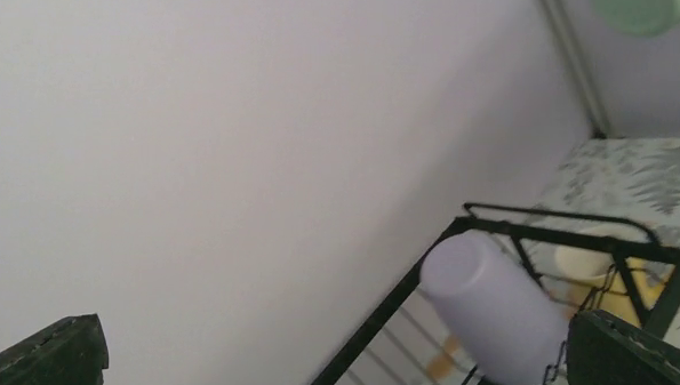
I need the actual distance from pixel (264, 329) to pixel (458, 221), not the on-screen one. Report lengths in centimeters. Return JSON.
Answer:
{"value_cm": 24.8}
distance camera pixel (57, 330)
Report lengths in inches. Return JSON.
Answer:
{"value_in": 3.2}
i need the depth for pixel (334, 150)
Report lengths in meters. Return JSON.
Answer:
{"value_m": 0.598}
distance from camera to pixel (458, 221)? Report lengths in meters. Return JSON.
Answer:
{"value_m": 0.490}
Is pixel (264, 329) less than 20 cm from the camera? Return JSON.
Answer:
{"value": false}
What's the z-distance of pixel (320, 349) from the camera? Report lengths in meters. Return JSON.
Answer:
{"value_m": 0.609}
